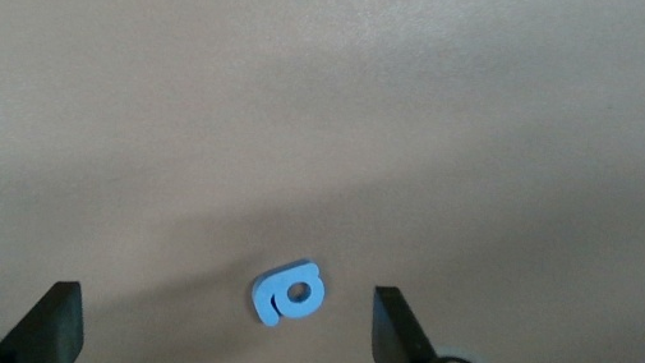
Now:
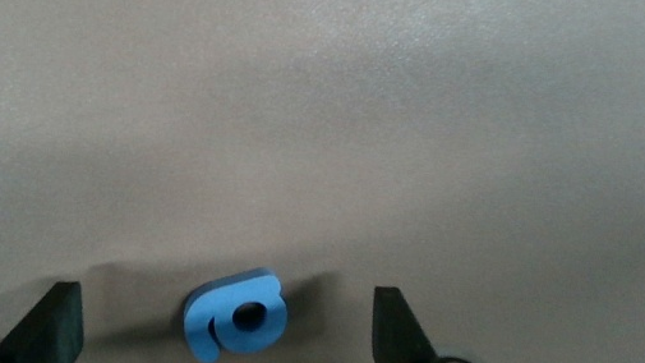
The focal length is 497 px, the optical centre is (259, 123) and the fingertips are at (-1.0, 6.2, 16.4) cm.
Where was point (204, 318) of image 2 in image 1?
[267, 295]
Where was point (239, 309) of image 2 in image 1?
[291, 287]
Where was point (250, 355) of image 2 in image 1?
[300, 320]
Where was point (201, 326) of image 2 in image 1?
[265, 301]
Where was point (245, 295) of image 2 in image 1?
[295, 278]
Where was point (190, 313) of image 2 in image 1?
[257, 293]
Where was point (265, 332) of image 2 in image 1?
[310, 302]
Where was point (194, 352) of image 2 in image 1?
[262, 319]
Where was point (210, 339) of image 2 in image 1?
[272, 309]
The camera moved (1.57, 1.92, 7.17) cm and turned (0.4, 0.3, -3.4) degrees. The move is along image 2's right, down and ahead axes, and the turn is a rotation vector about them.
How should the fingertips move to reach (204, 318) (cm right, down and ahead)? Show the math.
Match in image 1: (267, 295)
Lens distortion: small
With the camera's turn undone = (267, 295) rotated by (-0.4, -0.3, 3.4) degrees = (254, 299)
Disparity in x = 254 - 204 = 50 px
Pixels from centre = 254 - 259 = -5 px
Depth = (focal length * move right - pixels from centre * move ahead) / disparity = (497 * 1.57 - (-5) * 7.17) / 50 = (780.29 - (-35.85)) / 50 = 816.14 / 50 = 16.3 cm
Right of the camera = (x - centre x) * depth / focal length = (204 - 259) * 16.3 / 497 = -1.8 cm
Down from the camera = (y - centre y) * depth / focal length = (318 - 123) * 16.3 / 497 = 6.4 cm
From the fingertips = (right, down, depth) - fingertips = (-1.8, 6.4, 16.3) - (-1.0, 6.2, 16.4) = (-0.8, 0.2, -0.1) cm
Between the fingers? yes
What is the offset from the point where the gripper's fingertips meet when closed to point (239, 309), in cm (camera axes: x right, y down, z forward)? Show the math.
Match in image 1: (291, 287)
Lens distortion: small
With the camera's turn undone = (291, 287) rotated by (-0.4, -0.3, 3.4) degrees = (279, 292)
Disparity in x = 279 - 239 = 40 px
Pixels from centre = 279 - 259 = 20 px
Depth = (focal length * move right - pixels from centre * move ahead) / disparity = (497 * 1.57 - 20 * 7.17) / 40 = (780.29 - 143.4) / 40 = 636.89 / 40 = 15.9 cm
Right of the camera = (x - centre x) * depth / focal length = (239 - 259) * 15.9 / 497 = -0.6 cm
Down from the camera = (y - centre y) * depth / focal length = (309 - 123) * 15.9 / 497 = 6.0 cm
From the fingertips = (right, down, depth) - fingertips = (-0.6, 6.0, 15.9) - (-1.0, 6.2, 16.4) = (0.4, -0.2, -0.5) cm
Between the fingers? yes
